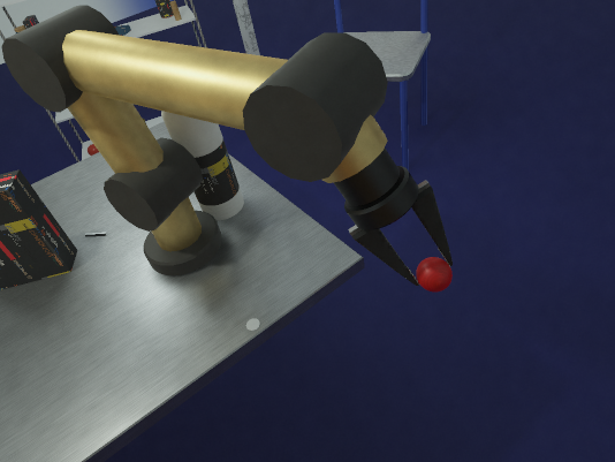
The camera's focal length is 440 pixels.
Query: Which is nearest the camera out of the ball at pixel column 434, row 274 and the surface at column 552, row 433?
Result: The ball at pixel column 434, row 274
Query: Which is nearest the camera out of the surface at column 394, row 307 and the surface at column 522, row 106?
Result: The surface at column 394, row 307
Query: Which is nearest the camera out of the surface at column 354, row 103 and the surface at column 60, row 296?
Result: The surface at column 354, row 103
Query: dist the surface at column 354, row 103 to the ball at pixel column 434, row 274?
Result: 24.1 cm
